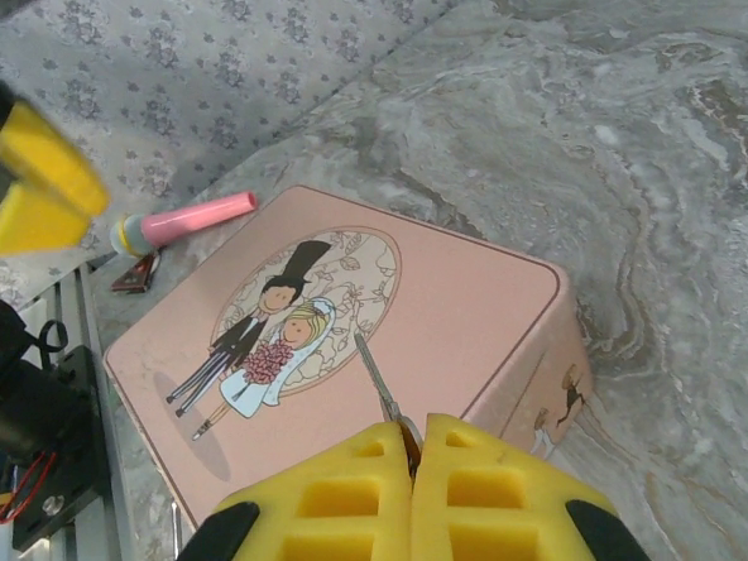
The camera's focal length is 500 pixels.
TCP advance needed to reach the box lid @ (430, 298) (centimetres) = 13.3
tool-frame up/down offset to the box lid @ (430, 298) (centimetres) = down by 4.3
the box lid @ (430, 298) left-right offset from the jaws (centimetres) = right by 1.1
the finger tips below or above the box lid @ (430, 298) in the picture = below
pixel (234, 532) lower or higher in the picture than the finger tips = lower
